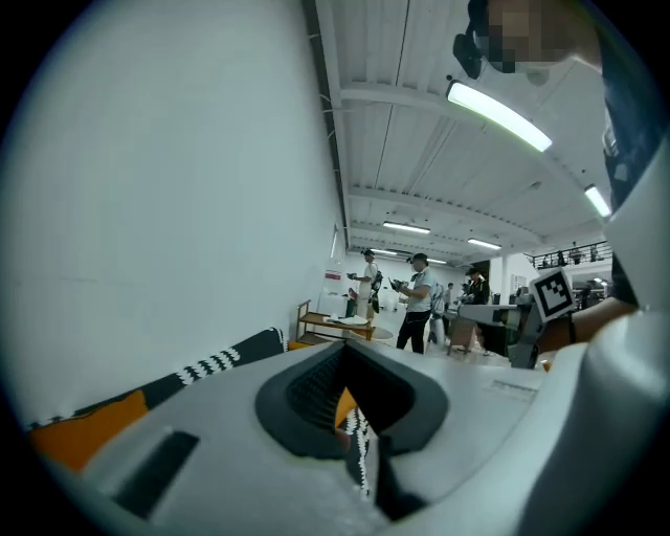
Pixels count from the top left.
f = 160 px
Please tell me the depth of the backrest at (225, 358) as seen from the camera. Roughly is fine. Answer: 53 cm
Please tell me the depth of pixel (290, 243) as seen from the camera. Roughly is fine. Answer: 120 cm
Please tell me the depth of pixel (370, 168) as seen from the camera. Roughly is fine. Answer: 219 cm
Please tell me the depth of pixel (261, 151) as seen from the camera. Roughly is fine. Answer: 63 cm
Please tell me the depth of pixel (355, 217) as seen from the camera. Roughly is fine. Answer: 400 cm
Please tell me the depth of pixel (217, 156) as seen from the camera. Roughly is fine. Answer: 41 cm
